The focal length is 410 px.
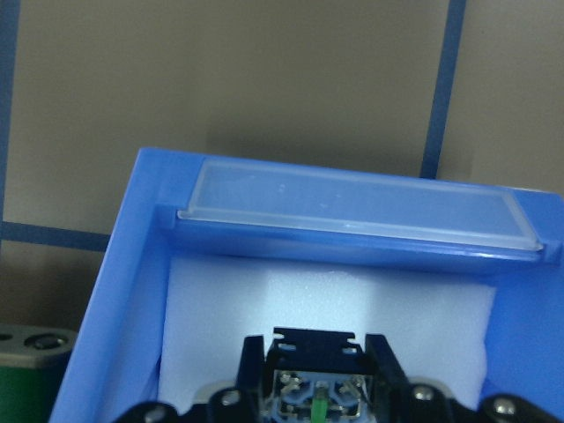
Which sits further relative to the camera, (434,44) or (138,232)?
(434,44)

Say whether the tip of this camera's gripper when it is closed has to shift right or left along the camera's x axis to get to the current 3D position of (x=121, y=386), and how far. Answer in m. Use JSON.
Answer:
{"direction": "left", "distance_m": 0.067}

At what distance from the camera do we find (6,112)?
0.216 metres

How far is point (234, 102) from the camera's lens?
22.8 centimetres

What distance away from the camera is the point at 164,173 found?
6.77 inches

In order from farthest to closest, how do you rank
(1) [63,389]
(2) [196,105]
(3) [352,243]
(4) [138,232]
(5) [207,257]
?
(2) [196,105]
(5) [207,257]
(3) [352,243]
(4) [138,232]
(1) [63,389]

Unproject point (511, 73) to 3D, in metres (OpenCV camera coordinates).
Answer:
(0.135, -0.082, 0.243)

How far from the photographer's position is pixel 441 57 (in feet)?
0.780

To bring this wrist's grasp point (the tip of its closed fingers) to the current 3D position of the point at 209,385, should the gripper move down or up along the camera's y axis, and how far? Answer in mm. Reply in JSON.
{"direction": "down", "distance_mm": 26}

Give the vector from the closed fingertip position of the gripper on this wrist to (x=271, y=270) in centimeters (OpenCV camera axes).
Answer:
(-1.8, -2.8, 4.7)

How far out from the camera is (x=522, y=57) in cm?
24.3

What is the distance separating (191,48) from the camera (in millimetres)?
223

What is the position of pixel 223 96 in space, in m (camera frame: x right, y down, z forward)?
(-0.033, -0.064, 0.227)

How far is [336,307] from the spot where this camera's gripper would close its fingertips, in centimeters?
5.4

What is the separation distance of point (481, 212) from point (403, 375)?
0.309 feet

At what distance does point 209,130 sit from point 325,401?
151mm

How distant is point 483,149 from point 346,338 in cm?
15.6

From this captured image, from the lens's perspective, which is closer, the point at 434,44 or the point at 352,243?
the point at 352,243

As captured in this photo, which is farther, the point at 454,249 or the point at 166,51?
the point at 166,51

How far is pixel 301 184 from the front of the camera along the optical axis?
180mm

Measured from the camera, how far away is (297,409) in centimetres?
14.2

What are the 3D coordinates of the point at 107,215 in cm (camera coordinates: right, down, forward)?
(-9.8, 0.2, 22.6)

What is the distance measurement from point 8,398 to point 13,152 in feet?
0.416

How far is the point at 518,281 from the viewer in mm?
202

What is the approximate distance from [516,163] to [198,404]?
22.8 cm

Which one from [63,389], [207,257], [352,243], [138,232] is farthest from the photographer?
[207,257]
